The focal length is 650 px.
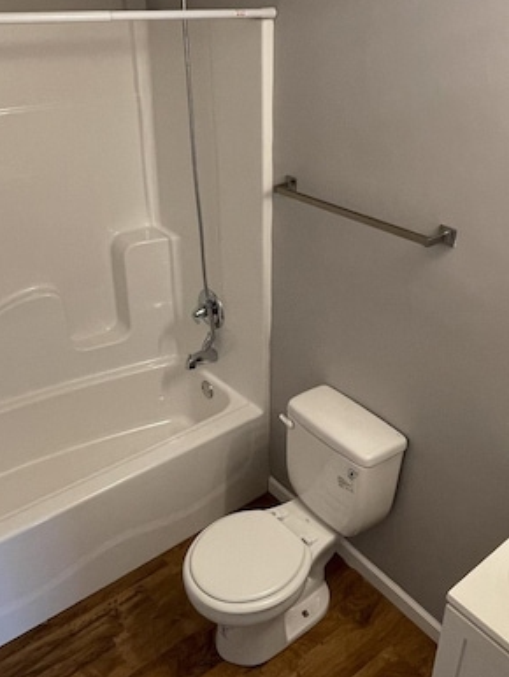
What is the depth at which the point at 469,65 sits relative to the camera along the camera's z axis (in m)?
1.38

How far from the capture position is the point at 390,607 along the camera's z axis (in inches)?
84.5

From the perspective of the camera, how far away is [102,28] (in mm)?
2246

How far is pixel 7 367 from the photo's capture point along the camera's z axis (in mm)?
2507

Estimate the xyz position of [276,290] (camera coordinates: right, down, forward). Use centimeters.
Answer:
(7, -16, 216)

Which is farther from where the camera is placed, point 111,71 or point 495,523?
point 111,71

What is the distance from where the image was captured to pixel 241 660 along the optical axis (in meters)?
1.95

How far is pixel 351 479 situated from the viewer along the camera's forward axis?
73.9 inches

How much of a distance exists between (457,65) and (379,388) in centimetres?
90

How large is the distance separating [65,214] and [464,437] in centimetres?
165

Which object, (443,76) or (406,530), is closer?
(443,76)

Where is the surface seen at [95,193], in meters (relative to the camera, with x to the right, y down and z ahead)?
(-0.62, -0.57, 2.49)

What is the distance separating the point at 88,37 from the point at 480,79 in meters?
1.47

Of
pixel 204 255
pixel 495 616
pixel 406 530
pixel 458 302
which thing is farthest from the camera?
pixel 204 255

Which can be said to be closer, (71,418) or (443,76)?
(443,76)

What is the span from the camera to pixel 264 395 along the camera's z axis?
238cm

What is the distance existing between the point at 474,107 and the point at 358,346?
758 millimetres

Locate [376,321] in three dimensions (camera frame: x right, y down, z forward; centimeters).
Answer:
(34, -5, 183)

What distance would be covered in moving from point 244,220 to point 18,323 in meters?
1.00

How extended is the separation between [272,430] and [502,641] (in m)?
1.26

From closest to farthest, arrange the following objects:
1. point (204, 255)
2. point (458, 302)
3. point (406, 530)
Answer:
point (458, 302)
point (406, 530)
point (204, 255)

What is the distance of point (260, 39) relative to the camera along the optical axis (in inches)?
70.4

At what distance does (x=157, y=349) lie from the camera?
2.75m
